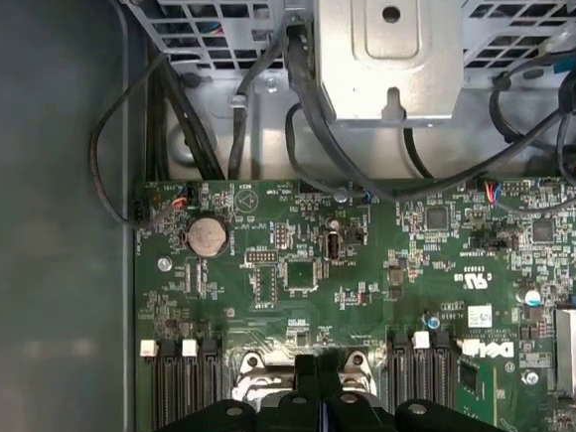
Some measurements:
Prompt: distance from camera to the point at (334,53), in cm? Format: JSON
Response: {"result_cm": 13}

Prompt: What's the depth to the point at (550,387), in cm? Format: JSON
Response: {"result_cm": 21}

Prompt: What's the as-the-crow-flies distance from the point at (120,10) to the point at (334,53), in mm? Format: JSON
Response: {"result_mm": 131}

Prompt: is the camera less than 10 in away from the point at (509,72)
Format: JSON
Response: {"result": true}

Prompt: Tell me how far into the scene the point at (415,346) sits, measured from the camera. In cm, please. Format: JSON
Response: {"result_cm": 19}

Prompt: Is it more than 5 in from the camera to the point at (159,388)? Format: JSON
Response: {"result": true}

